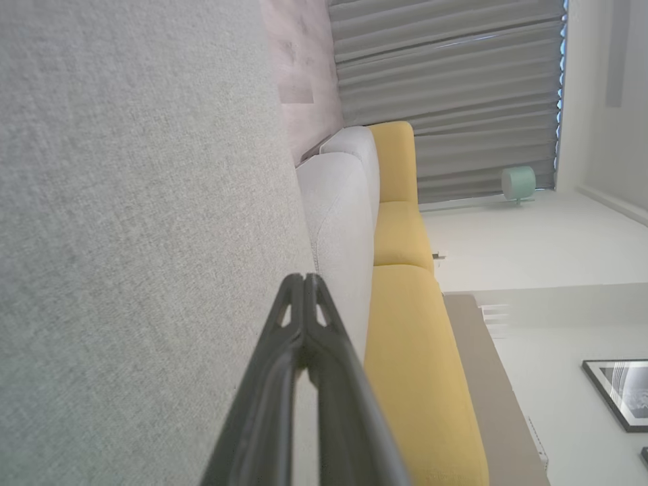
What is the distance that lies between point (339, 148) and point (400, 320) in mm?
932

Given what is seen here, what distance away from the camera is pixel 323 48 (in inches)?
108.25

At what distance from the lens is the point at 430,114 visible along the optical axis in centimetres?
342.2

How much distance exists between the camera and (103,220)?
138 mm

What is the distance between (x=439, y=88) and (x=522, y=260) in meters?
1.97

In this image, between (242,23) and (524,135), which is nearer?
(242,23)

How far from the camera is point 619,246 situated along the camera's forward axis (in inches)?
86.71

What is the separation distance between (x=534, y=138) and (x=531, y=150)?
0.379 ft

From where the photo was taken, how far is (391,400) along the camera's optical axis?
0.93 meters

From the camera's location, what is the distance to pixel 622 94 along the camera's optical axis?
9.268 ft

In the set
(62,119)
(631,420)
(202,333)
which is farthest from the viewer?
(631,420)

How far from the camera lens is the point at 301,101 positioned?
6.276 feet

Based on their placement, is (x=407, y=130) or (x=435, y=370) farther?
(x=407, y=130)

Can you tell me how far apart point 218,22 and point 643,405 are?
2.03m

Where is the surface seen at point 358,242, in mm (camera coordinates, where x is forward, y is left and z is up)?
(1053, -108, 0)

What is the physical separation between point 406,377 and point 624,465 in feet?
3.26

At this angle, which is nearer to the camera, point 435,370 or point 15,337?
point 15,337

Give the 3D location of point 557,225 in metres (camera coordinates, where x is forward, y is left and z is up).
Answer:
(2.635, -1.804, 0.131)

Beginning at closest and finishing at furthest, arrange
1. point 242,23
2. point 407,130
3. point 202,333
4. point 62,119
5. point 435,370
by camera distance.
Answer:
point 62,119 < point 202,333 < point 242,23 < point 435,370 < point 407,130

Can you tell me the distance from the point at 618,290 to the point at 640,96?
1.80 metres

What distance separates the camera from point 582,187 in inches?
130.98

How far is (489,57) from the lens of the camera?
3.16 meters

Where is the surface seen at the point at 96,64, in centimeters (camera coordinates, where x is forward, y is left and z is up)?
(14.2, 10.3, 8.1)
